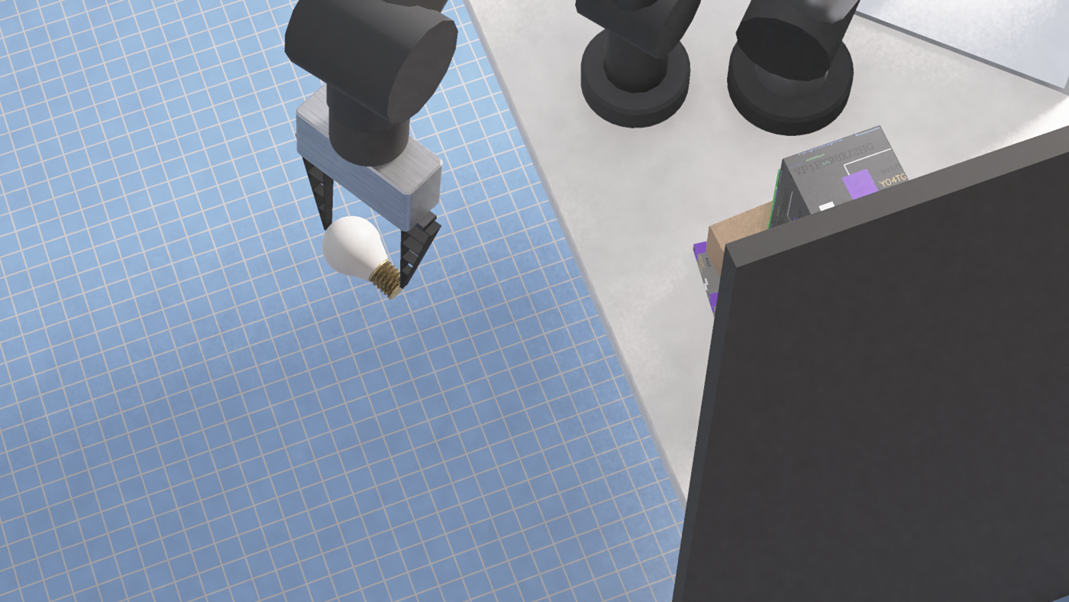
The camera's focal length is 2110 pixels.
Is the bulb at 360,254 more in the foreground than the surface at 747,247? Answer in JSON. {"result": false}
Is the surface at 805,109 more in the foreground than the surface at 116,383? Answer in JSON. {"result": true}
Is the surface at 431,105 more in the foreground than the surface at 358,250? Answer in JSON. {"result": false}
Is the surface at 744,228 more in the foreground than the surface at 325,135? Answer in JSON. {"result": false}
